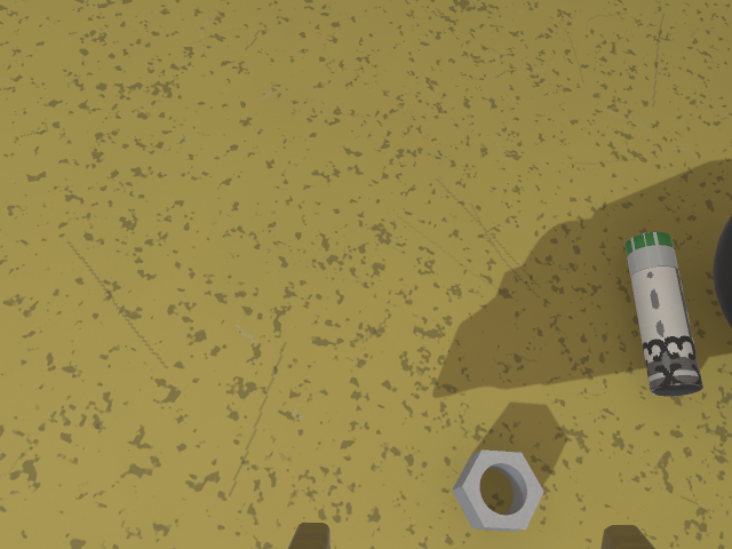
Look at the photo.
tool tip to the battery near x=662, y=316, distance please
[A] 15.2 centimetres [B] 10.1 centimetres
B

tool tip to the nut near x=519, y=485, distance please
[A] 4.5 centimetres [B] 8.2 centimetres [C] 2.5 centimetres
A

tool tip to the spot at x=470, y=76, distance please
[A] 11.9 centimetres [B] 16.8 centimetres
B

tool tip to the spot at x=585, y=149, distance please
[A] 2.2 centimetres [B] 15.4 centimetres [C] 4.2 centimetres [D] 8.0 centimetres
B

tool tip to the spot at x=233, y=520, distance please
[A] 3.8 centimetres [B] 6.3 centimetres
B

